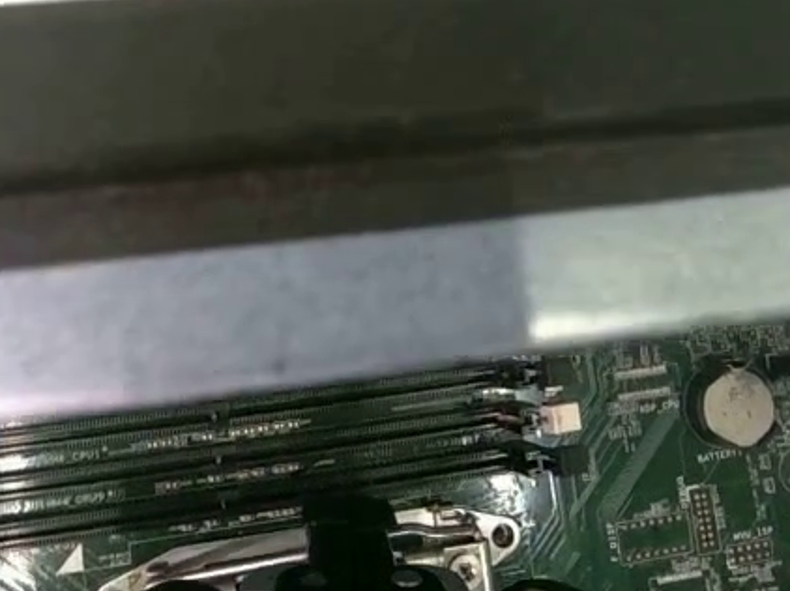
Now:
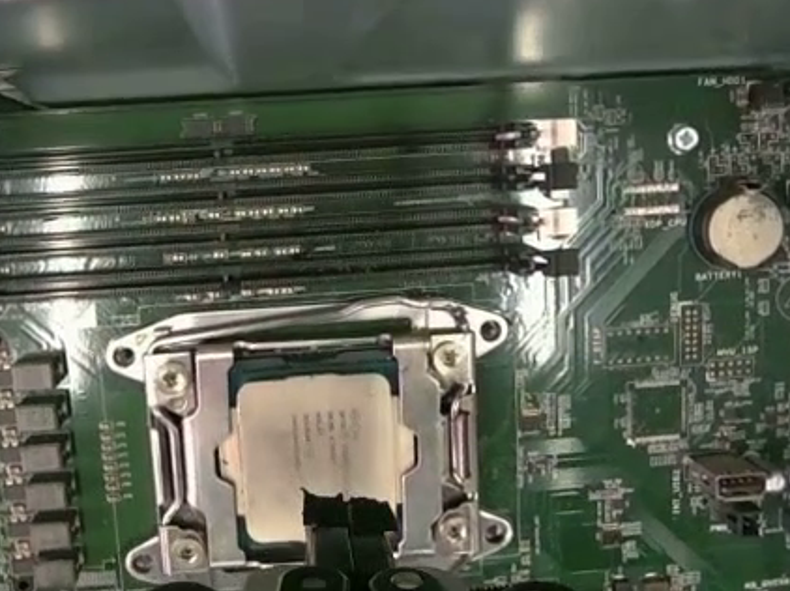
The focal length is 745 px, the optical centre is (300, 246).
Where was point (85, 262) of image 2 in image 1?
[70, 500]
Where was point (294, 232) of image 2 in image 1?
[292, 449]
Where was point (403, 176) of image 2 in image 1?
[398, 382]
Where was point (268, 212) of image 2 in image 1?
[264, 429]
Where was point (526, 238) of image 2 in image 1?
[529, 436]
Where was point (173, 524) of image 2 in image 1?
out of view
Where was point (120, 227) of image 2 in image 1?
[109, 457]
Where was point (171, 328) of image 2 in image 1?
[165, 564]
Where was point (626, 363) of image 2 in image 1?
[644, 558]
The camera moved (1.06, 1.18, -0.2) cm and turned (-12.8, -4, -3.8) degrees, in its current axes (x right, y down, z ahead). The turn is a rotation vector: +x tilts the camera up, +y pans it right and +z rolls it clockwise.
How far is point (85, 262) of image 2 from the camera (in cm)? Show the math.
Same point in image 1: (70, 500)
Lens distortion: small
With the camera's turn undone = (70, 500) rotated by (12.8, 4, 3.8) degrees = (125, 309)
Disparity in y = 309 − 262 = 47 px
Pixels from centre = 309 − 246 = 63 px
Depth = (focal length × move down − pixels from centre × move ahead) / disparity = (745 × 1.18 − 63 × (-0.2)) / 47 = (879.1 − (-12.6)) / 47 = 891.7 / 47 = 19.0 cm
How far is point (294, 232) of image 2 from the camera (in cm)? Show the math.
Same point in image 1: (292, 449)
Lens distortion: small
With the camera's turn undone = (292, 449) rotated by (12.8, 4, 3.8) degrees = (336, 279)
Disparity in y = 279 − 232 = 47 px
Pixels from centre = 279 − 246 = 33 px
Depth = (focal length × move down − pixels from centre × move ahead) / disparity = (745 × 1.18 − 33 × (-0.2)) / 47 = (879.1 − (-6.6)) / 47 = 885.7 / 47 = 18.8 cm
